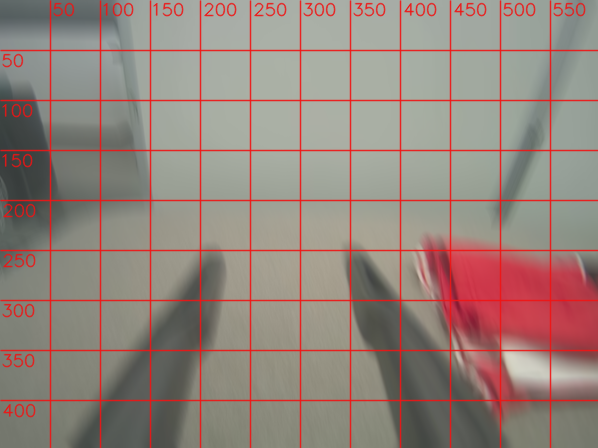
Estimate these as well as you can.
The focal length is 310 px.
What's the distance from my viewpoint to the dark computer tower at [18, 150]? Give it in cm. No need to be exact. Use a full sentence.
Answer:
The dark computer tower at [18, 150] lies at roughly 123 cm from the camera.
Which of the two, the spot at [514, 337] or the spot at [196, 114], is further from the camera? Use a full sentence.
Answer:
Out of the spot at [514, 337] and the spot at [196, 114], the one further from the camera is the spot at [196, 114].
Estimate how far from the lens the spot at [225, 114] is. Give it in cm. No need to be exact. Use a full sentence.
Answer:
The range from the camera to the spot at [225, 114] is 74 cm.
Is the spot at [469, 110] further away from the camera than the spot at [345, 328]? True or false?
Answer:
true
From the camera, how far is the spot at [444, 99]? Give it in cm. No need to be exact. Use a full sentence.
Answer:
The camera sees the spot at [444, 99] at a depth of 76 cm.
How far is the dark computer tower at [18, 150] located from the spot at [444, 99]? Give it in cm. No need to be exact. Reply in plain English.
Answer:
Straight-line distance, the dark computer tower at [18, 150] to the spot at [444, 99]: 161 cm.
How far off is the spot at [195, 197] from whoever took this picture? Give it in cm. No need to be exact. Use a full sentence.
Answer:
The spot at [195, 197] lies at roughly 83 cm from the camera.
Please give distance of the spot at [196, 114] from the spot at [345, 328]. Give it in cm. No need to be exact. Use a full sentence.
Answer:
The distance separating the spot at [196, 114] and the spot at [345, 328] is roughly 66 cm.
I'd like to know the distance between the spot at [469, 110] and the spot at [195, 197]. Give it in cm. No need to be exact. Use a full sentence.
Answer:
The spot at [469, 110] and the spot at [195, 197] sit about 74 cm from each other.
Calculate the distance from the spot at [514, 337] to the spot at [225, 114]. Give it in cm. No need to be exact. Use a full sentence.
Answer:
A straight line from the spot at [514, 337] to the spot at [225, 114] would be 71 cm long.
